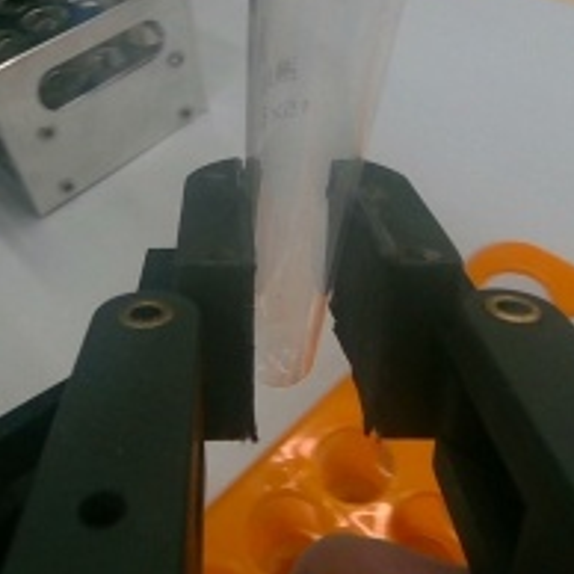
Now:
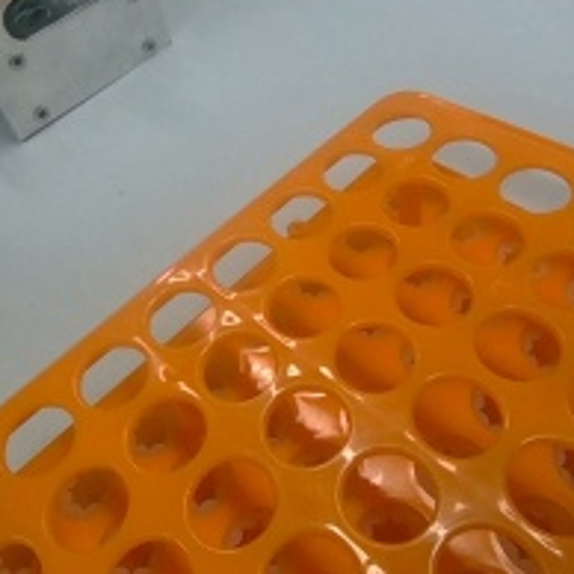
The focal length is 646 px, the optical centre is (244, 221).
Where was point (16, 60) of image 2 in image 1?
[46, 132]
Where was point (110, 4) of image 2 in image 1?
[151, 70]
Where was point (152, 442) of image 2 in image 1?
out of view
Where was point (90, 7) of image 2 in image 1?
[129, 74]
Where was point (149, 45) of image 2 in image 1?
[185, 113]
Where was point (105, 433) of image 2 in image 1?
out of view
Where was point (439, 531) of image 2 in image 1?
out of view
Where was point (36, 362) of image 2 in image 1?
hidden
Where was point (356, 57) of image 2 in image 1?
[415, 151]
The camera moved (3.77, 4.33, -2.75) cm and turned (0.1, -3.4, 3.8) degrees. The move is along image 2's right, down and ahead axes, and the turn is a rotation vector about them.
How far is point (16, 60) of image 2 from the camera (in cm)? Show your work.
Same point in image 1: (46, 132)
Lens distortion: small
Corrected for the turn = (46, 132) rotated by (-0.1, 3.4, -3.8) degrees = (82, 146)
Disparity in y = 146 - 60 = 86 px
Pixels from centre = 146 - 221 = -75 px
Depth = (focal length * move down - pixels from centre * move ahead) / disparity = (646 * 4.33 - (-75) * (-2.75)) / 86 = (2797.18 - 206.25) / 86 = 2590.93 / 86 = 30.1 cm
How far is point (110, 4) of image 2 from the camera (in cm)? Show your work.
Same point in image 1: (151, 70)
Lens distortion: small
Corrected for the turn = (151, 70) rotated by (-0.1, 3.4, -3.8) degrees = (180, 77)
Disparity in y = 77 - 4 = 73 px
Pixels from centre = 77 - 221 = -144 px
Depth = (focal length * move down - pixels from centre * move ahead) / disparity = (646 * 4.33 - (-144) * (-2.75)) / 73 = (2797.18 - 396) / 73 = 2401.18 / 73 = 32.9 cm
